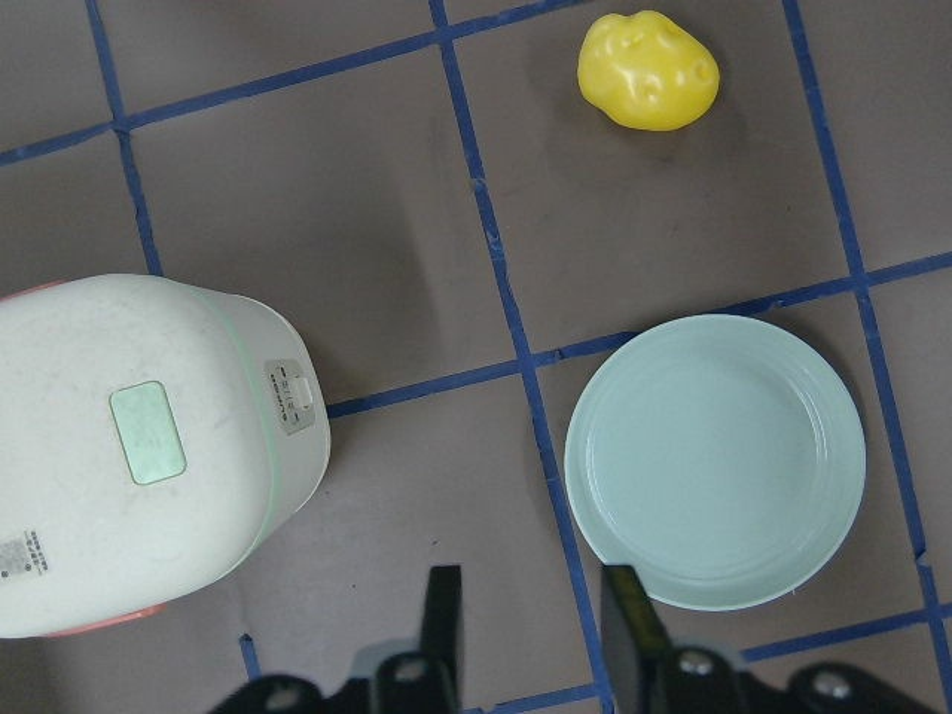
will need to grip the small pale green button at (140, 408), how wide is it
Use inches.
1.0 in, roughly.
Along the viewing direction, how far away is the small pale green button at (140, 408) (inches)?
Close to 12.5 in.
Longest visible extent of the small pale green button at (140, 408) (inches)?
About 1.7 in, I think.
